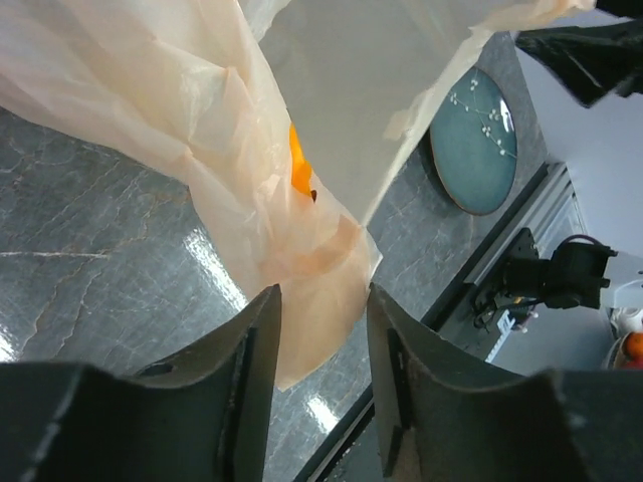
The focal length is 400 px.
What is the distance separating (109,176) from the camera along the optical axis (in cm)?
30.7

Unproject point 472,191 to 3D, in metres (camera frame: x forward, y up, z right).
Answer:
(0.594, 0.078, 0.220)

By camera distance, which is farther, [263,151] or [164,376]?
[263,151]

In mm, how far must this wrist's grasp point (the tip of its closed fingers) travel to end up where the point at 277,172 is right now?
49

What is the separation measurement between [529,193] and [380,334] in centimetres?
71.4

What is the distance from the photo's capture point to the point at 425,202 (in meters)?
0.529

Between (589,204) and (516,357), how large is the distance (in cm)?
37.5

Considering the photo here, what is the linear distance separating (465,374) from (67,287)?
0.310 m

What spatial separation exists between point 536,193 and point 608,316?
42.7 centimetres

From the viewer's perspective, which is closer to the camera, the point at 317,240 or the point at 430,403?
the point at 430,403

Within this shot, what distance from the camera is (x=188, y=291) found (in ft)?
1.128

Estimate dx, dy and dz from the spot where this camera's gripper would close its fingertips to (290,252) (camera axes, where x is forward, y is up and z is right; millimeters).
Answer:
(4, 15, -12)

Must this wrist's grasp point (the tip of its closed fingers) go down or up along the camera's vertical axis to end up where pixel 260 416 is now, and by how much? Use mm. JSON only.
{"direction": "down", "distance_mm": 27}

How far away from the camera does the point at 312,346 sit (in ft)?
0.498

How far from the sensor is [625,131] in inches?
26.51

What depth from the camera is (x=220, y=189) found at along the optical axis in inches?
6.06

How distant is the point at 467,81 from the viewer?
0.588 meters

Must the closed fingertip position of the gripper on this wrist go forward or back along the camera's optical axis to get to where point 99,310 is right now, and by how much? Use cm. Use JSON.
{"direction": "forward", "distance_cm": 15.4}

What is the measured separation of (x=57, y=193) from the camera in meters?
0.288

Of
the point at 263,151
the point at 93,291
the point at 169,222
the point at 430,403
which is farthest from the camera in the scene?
the point at 169,222

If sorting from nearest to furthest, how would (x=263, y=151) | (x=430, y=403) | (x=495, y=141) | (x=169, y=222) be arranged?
(x=430, y=403), (x=263, y=151), (x=169, y=222), (x=495, y=141)

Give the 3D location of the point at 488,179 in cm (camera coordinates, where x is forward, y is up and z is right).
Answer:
(62.1, 10.0, 25.6)

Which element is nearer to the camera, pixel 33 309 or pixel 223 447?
pixel 223 447

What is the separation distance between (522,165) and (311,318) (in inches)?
26.09

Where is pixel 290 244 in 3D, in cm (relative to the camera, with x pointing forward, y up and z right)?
(15.3, -0.1, -1.4)

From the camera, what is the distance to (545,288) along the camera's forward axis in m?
0.552

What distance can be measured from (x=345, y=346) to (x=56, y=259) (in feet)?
0.958
